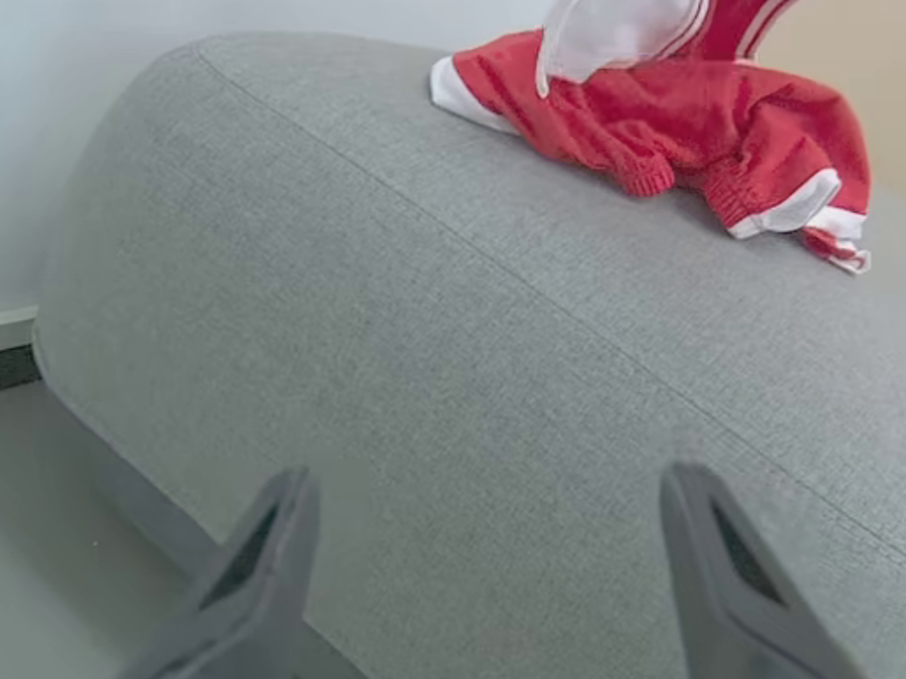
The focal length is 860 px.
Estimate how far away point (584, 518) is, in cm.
37.4
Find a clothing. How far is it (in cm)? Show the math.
Position in the image: (732, 131)
Edge pixels: (447, 60), (870, 188)
Apparent size = sqrt((870 - 447)^2 + (188 - 60)^2) = 442 px
Actual size: about 24.9 cm
Depth = focal length * actual size / apparent size = 860 * 24.9 / 442 = 48.4 cm
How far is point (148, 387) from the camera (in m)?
0.471
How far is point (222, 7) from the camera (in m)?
0.600
